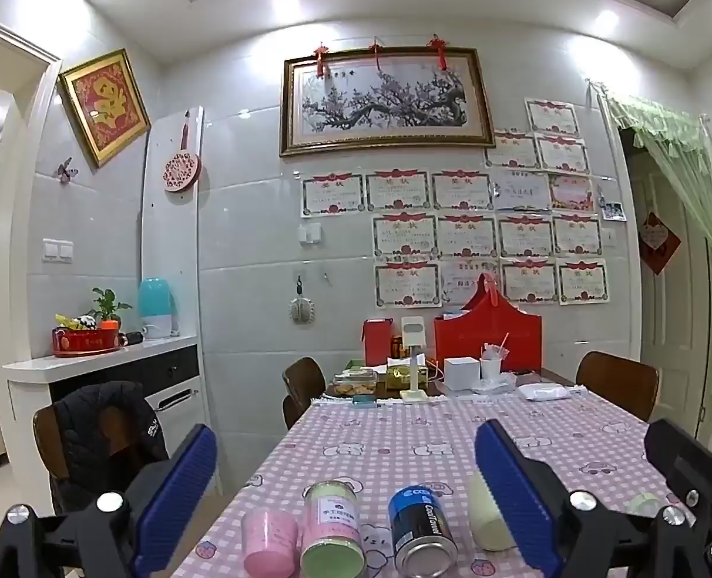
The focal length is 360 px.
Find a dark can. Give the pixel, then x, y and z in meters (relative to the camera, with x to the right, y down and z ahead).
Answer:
[422, 534], at (0.068, 0.235, 0.289)

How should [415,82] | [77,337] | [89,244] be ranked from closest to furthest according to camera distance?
[77,337] < [89,244] < [415,82]

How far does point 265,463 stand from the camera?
0.59 m

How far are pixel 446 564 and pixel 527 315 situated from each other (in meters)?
1.12

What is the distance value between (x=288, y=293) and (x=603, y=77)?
2.07 metres

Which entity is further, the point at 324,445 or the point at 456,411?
the point at 456,411

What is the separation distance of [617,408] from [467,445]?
0.45 m

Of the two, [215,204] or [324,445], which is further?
[215,204]

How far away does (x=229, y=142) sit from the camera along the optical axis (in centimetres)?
161.2

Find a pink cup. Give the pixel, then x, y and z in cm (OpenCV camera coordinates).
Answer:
(271, 543), at (-8.5, 25.4, 29.2)

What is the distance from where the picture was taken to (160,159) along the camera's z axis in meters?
1.62

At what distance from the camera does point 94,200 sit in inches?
50.15

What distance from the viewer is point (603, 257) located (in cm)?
139.5

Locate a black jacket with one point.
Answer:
[106, 440]

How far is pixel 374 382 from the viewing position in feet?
3.60

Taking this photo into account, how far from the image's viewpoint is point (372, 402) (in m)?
0.94

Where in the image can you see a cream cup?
[489, 513]

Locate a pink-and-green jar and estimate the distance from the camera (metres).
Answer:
(333, 534), 0.293 metres

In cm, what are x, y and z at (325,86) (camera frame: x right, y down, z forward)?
(-13.6, -98.0, 154.9)

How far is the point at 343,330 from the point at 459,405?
0.72 m

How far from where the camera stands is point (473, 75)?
4.813 ft

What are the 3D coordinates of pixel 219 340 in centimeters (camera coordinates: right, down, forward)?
(-63.4, 23.0, 158.9)
